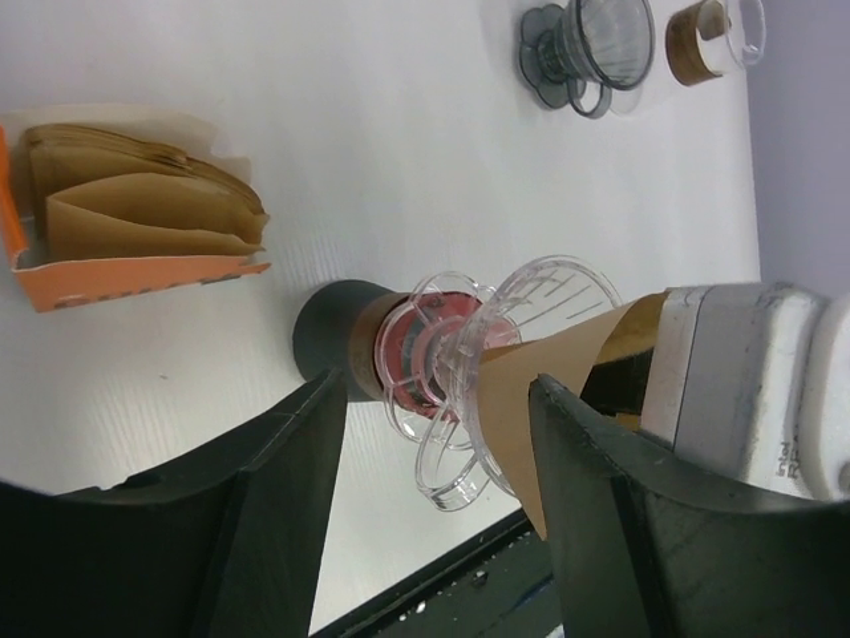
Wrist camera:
the orange filter box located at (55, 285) left or right of hand	left
the orange filter box along-axis offset from fingertips	6.7 cm
